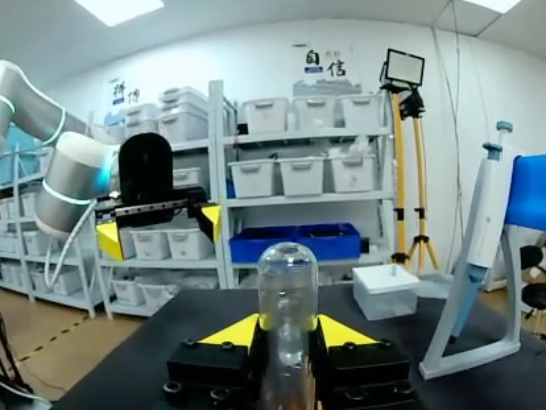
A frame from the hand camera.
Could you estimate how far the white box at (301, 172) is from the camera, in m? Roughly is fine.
1.69
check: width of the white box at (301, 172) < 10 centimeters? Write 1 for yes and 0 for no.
0
